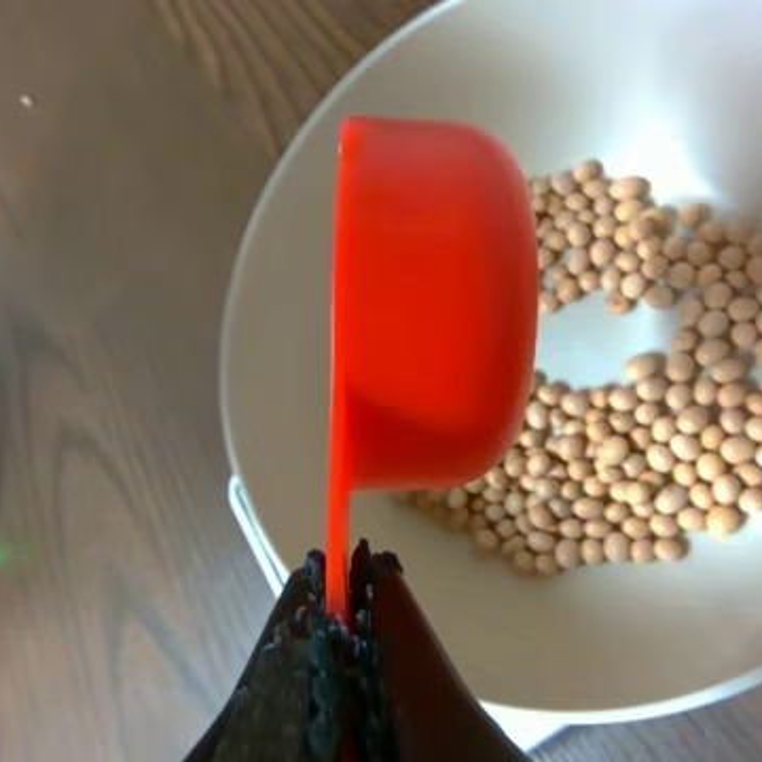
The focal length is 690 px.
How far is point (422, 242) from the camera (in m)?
0.092
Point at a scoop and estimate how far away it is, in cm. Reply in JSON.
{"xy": [432, 250], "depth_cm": 9.1}
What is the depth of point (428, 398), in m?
0.091
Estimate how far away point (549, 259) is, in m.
0.204
